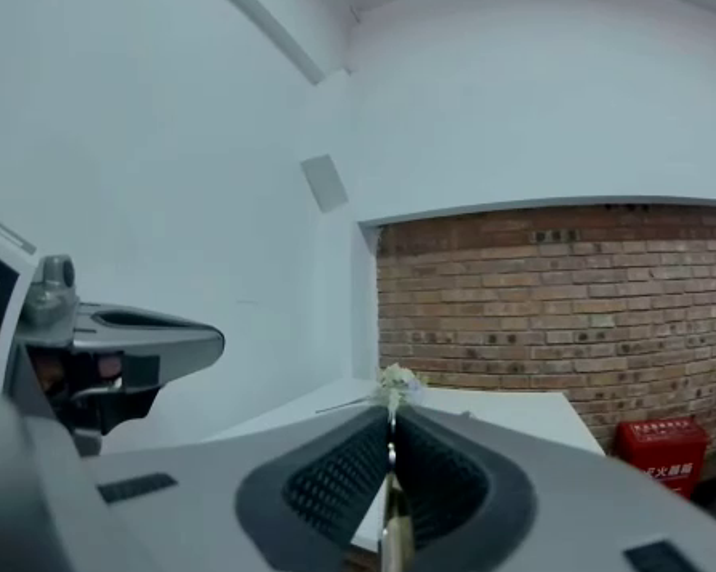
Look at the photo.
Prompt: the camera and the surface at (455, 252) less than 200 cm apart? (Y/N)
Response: Y

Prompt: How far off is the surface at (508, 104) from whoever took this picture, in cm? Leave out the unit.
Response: 74.0

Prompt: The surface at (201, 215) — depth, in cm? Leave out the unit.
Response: 58.9

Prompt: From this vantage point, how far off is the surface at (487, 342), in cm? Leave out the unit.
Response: 87.3

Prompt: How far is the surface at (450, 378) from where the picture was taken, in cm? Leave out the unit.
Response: 93.1

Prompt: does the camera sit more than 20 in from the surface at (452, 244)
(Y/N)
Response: Y

